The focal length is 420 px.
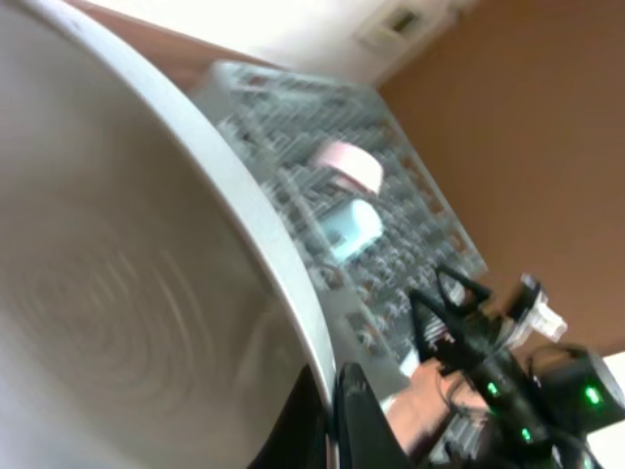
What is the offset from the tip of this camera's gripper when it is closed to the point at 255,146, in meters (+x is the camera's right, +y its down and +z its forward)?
(-0.075, -0.144, 0.439)

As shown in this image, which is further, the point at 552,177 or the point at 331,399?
the point at 552,177

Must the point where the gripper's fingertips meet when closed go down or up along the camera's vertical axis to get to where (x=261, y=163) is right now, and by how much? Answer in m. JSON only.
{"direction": "up", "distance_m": 0.123}

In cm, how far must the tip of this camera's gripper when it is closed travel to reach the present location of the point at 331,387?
1.8

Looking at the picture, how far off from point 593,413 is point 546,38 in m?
0.748

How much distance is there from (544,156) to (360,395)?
2.985 feet

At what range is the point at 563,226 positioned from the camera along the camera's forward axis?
2.705 feet

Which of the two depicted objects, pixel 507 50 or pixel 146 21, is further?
pixel 507 50

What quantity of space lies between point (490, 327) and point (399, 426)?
0.796ft

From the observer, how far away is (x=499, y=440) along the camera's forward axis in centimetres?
45.7

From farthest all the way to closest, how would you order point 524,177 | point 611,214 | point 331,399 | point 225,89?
point 524,177
point 611,214
point 225,89
point 331,399

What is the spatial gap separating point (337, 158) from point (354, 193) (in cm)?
7.3

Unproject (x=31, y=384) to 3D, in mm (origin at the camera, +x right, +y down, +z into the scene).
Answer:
(-92, 49, 143)

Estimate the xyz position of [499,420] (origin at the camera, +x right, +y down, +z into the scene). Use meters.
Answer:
(0.204, 0.203, 0.448)

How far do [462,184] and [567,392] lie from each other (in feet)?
1.967

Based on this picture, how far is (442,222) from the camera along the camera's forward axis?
0.863 metres

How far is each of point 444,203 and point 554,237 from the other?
0.756ft

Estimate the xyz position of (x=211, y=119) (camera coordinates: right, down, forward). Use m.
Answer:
(-0.130, -0.149, 0.556)

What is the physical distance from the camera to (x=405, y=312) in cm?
66.5

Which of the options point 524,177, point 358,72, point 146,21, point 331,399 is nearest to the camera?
point 331,399

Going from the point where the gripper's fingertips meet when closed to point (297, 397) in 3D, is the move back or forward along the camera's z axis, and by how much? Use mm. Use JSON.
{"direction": "back", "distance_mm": 20}

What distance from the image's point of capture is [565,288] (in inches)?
32.65

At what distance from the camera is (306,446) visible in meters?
0.061

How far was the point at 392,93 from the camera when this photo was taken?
1035 mm

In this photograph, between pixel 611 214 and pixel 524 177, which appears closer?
pixel 611 214

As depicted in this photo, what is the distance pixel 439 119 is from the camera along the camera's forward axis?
3.160 feet

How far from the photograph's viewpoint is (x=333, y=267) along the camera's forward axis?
51.1 centimetres
